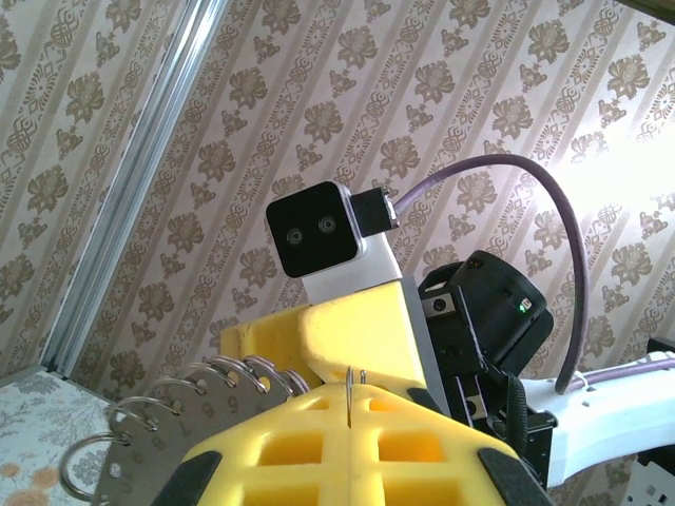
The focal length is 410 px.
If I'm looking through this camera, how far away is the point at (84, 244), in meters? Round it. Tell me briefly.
Looking through the camera, the point at (84, 244) is about 0.68 meters away.
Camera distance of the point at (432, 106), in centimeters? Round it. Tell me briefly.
Measured from the camera, the point at (432, 106) is 68 centimeters away.
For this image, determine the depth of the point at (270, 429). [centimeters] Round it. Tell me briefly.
Along the camera's viewing axis, the point at (270, 429) is 7 centimeters out.
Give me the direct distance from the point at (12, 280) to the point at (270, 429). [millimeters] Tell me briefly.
distance from the point at (12, 280) to the point at (270, 429) is roughly 668 millimeters
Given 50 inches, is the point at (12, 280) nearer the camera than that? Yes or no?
yes
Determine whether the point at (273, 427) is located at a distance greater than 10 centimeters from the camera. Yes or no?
no
